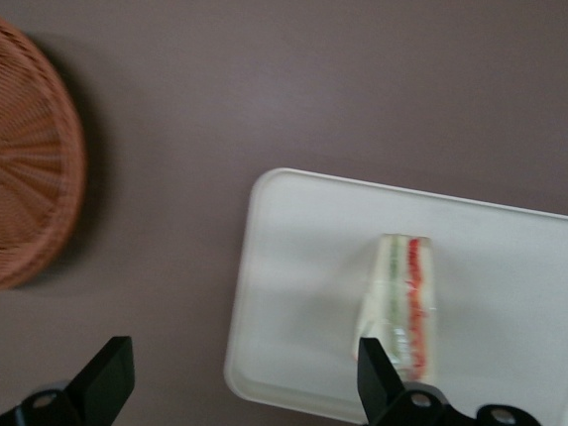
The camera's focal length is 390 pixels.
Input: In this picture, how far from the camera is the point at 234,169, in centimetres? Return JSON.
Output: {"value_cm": 40.7}
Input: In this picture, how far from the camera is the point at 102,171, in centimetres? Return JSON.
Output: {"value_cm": 41.9}
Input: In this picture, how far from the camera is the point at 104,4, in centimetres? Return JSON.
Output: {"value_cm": 39.6}
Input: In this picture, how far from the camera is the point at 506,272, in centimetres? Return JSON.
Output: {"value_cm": 39.1}
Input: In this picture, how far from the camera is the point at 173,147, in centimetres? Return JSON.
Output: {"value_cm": 40.9}
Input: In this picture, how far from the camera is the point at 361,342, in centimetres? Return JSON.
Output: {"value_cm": 13.8}
